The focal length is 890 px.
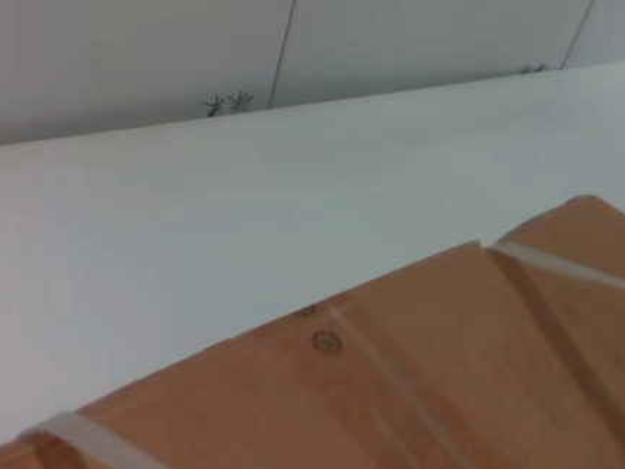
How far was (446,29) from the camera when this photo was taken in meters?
0.674

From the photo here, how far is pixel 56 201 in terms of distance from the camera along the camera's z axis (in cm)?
45.9

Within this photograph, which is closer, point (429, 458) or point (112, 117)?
point (429, 458)

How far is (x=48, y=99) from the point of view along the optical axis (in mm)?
513

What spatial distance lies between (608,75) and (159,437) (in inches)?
23.63

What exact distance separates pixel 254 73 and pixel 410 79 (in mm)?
149

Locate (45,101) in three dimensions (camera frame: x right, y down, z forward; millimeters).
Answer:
(-153, -77, 513)

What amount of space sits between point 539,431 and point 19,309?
0.234 m

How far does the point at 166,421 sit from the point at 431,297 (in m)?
0.161

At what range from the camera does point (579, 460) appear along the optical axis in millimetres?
386

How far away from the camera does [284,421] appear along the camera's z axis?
0.362 metres

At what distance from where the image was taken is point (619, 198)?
597mm

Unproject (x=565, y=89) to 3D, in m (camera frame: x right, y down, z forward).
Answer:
(0.212, -0.122, 0.748)

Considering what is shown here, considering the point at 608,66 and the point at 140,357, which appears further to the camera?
the point at 608,66

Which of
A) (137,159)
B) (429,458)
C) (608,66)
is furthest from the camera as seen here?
(608,66)

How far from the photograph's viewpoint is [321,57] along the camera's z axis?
616mm

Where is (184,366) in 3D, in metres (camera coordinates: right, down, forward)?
(-0.054, 0.056, 0.377)

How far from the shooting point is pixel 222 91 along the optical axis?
0.584m

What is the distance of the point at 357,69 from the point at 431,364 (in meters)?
0.296

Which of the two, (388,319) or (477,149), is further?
(477,149)

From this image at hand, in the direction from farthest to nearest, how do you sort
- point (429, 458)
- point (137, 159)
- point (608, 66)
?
point (608, 66) > point (137, 159) > point (429, 458)

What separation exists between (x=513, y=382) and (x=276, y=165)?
20.2 centimetres

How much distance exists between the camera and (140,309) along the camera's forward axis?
1.322 feet
